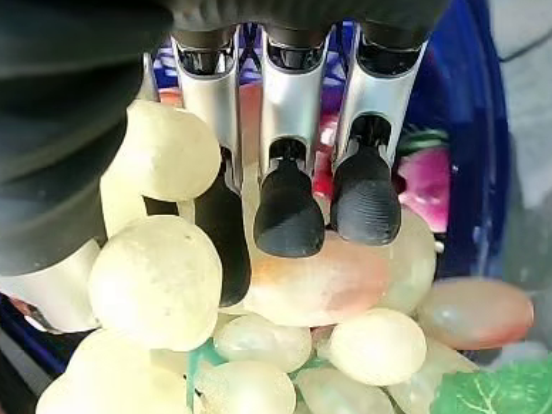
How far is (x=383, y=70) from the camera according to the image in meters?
0.114

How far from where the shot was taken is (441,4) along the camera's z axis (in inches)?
3.70

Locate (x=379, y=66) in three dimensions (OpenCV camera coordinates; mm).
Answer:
(24, -32, 114)

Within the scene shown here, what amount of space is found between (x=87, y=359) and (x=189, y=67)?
7.6 centimetres

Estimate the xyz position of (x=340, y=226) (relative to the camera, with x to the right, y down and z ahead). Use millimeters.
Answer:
(16, 5, 117)

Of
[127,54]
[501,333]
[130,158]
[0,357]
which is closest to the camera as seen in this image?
[127,54]

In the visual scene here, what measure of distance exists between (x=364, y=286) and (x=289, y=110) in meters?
0.051

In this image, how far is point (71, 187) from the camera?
63 mm

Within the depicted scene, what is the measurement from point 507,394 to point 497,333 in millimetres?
37

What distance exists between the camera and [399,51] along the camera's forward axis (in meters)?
0.111

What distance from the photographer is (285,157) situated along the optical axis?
13.2 cm

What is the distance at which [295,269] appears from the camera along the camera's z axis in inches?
4.43

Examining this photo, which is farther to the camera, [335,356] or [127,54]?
[335,356]

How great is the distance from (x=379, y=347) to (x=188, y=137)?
7.0 cm

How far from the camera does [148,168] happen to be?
0.104 meters

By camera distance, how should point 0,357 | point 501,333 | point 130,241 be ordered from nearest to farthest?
point 130,241
point 501,333
point 0,357

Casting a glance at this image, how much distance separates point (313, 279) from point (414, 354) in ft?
0.107

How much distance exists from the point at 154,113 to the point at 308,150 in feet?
0.153

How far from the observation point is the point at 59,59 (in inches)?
2.06

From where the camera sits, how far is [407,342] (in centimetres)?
11.4

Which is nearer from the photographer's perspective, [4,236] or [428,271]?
[4,236]

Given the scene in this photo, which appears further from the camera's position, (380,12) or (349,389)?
(349,389)

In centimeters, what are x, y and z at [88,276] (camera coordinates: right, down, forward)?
(-3.4, 1.3, 8.0)
